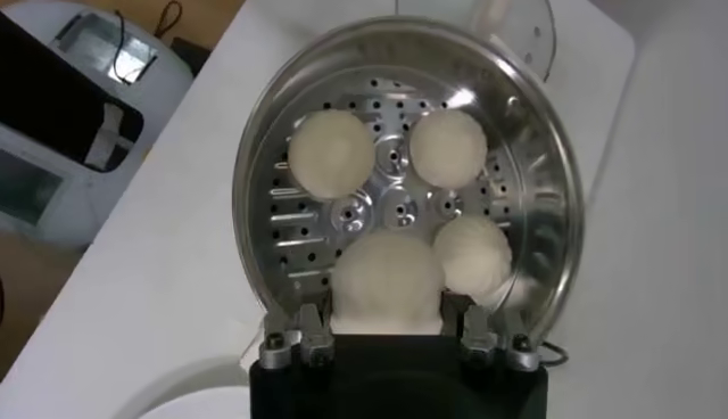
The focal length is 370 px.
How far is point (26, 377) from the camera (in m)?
0.383
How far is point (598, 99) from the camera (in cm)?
62.7
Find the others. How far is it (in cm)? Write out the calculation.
Position in the image: (331, 154)
Edges: (331, 109), (331, 198)
Apparent size = 198 - 109 = 89 px
Real size ≈ 7.9 cm
Distance = focal length × real size / apparent size = 370 × 7.9 / 89 = 32.8 cm
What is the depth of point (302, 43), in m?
0.503
